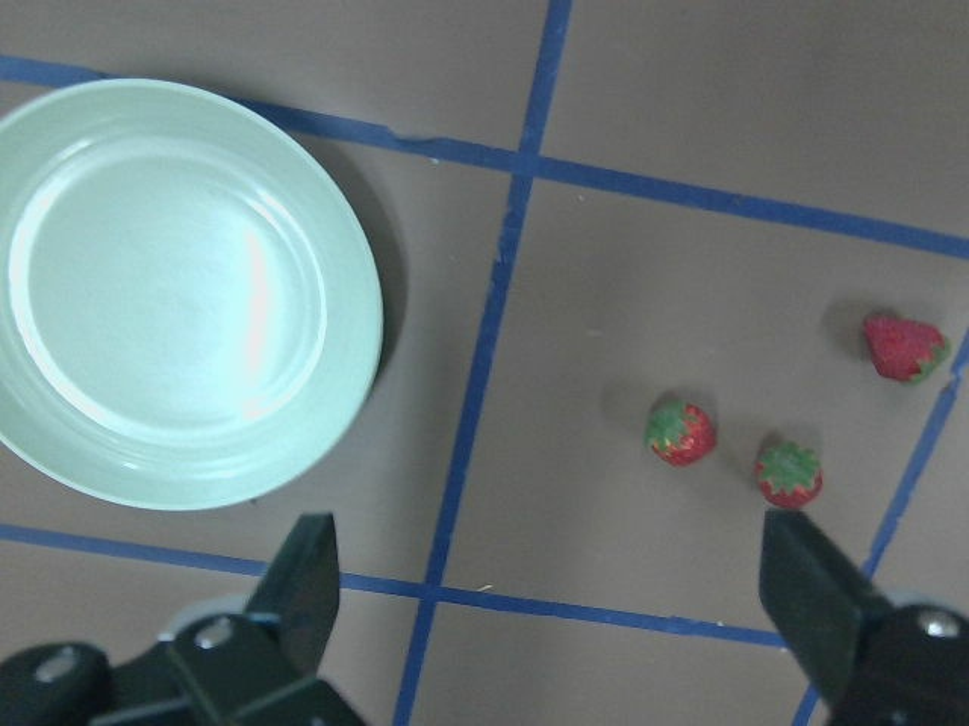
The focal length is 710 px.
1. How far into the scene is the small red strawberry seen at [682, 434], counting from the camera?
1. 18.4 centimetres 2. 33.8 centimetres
2. 33.8 centimetres
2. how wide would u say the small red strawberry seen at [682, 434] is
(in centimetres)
3.1 centimetres
